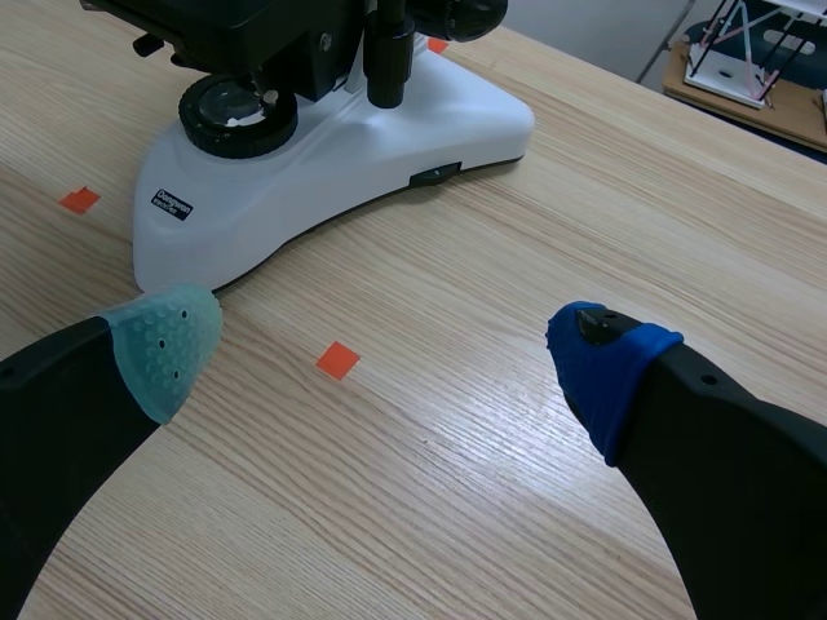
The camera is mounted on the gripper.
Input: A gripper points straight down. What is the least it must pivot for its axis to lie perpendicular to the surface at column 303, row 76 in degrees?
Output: 74
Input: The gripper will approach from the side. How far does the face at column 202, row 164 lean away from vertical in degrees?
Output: 66
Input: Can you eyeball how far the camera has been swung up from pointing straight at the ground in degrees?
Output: 30
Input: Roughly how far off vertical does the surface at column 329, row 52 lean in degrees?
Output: 9
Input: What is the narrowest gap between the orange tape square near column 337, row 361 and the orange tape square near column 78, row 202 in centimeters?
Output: 19.6
